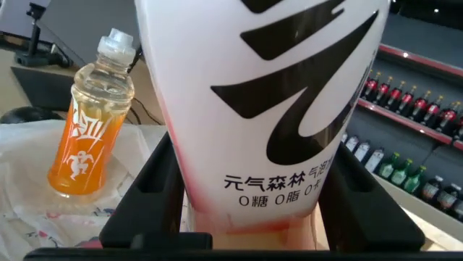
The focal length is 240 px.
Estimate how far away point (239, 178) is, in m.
0.069
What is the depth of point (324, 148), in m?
0.069
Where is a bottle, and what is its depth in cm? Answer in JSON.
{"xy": [102, 90], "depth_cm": 25.9}
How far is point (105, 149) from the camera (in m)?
0.298
